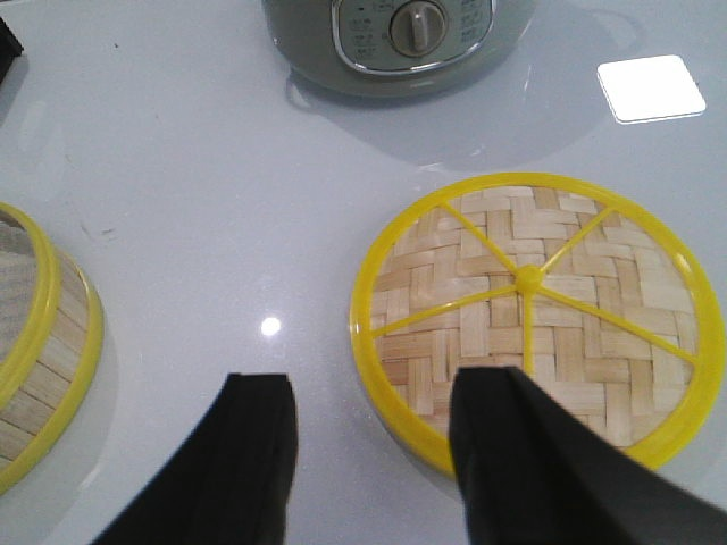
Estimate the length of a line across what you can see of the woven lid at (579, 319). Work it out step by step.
Physical size ≈ 21.3 cm
Endpoints: (352, 326), (719, 316)
Size in the image = √((719 - 352)² + (326 - 316)²) = 367 px
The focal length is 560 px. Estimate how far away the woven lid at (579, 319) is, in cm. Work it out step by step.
Depth = focal length × physical size / size in the image = 560 × 21.3 / 367 = 32.5 cm
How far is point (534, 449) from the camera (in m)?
0.086
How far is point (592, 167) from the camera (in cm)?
42.7
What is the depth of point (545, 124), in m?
0.458
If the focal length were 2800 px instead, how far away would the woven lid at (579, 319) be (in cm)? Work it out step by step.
Depth = focal length × physical size / size in the image = 2800 × 21.3 / 367 = 162.5 cm
